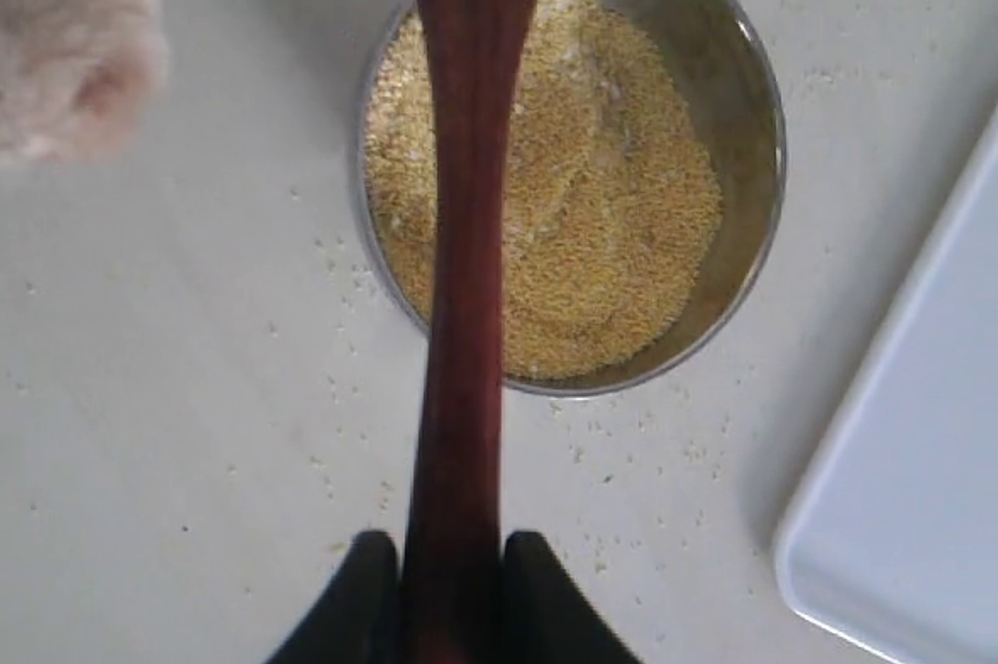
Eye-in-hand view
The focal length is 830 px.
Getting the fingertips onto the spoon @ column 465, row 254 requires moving 0.2 cm right, 4.9 cm up and 0.3 cm forward.
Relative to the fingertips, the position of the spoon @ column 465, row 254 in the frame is higher.
